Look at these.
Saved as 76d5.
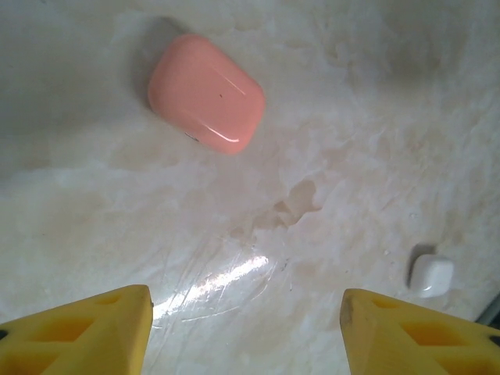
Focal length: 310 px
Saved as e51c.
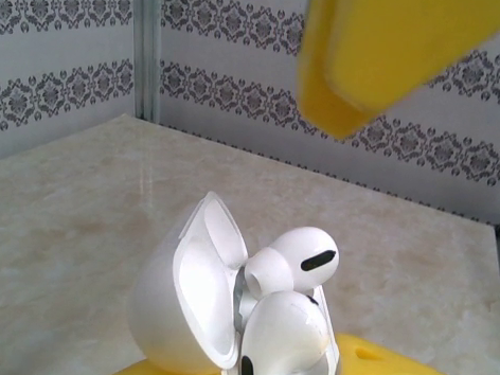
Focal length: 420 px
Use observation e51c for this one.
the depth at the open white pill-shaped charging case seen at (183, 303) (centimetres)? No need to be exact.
6 centimetres
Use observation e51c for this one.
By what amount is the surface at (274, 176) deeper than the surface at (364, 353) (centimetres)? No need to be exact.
62 centimetres
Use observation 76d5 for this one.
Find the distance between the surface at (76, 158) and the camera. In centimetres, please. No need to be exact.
14 centimetres
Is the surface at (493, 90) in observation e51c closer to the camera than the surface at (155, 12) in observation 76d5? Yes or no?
no
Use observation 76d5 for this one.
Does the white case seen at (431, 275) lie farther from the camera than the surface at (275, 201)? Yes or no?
yes
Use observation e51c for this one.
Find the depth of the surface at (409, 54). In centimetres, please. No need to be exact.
8 centimetres
